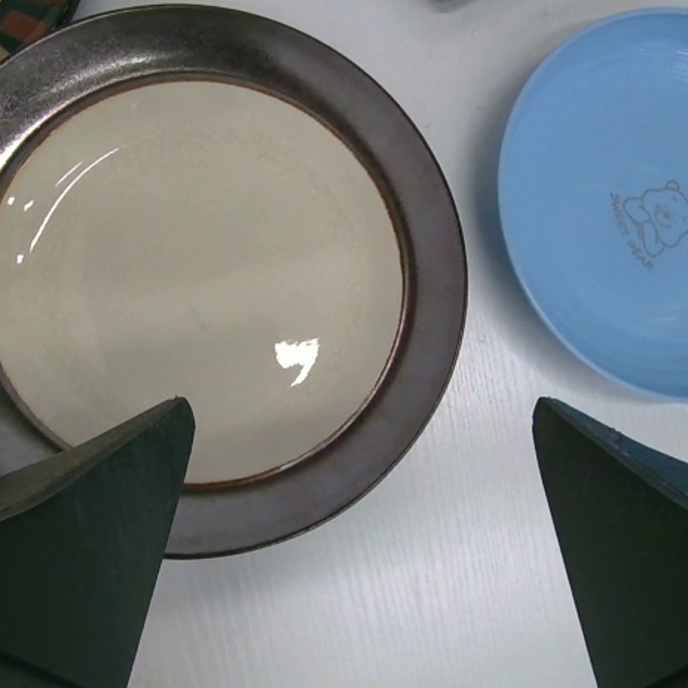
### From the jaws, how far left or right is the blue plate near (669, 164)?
It's 163 mm right.

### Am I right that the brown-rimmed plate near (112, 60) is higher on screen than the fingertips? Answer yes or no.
Yes.

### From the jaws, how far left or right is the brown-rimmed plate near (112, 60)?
It's 104 mm left.

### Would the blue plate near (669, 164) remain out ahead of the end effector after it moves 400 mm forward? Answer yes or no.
No

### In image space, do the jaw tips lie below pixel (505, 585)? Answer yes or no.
No.

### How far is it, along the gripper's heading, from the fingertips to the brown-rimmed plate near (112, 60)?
About 159 mm.

